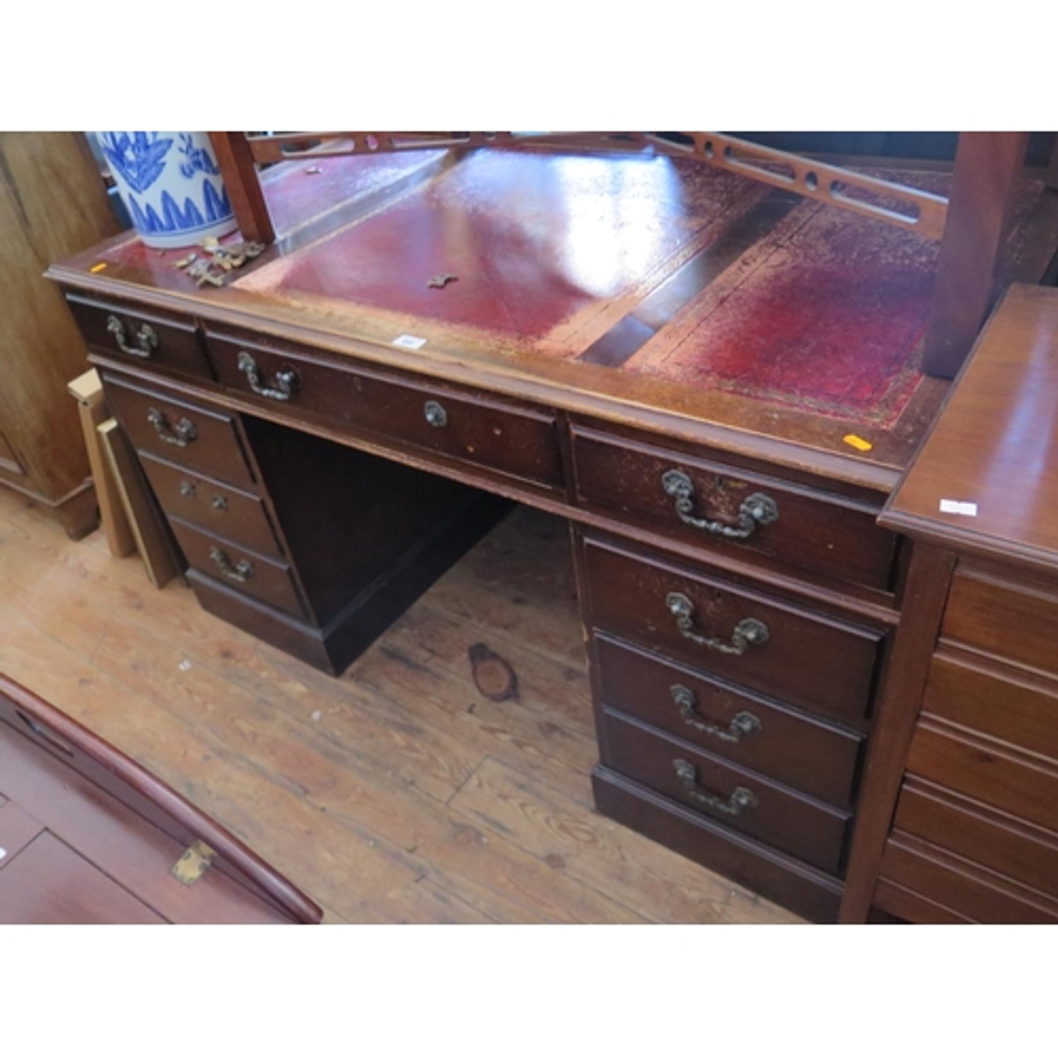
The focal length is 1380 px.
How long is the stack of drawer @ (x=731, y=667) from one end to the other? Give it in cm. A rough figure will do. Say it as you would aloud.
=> seventy-one centimetres
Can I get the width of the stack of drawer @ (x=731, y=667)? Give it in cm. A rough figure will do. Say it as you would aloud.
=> forty-five centimetres
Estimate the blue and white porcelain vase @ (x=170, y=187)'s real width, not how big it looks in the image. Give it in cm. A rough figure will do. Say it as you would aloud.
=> nineteen centimetres
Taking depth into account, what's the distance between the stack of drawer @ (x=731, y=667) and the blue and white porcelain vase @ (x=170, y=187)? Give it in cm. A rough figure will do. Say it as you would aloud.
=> one hundred thirty centimetres
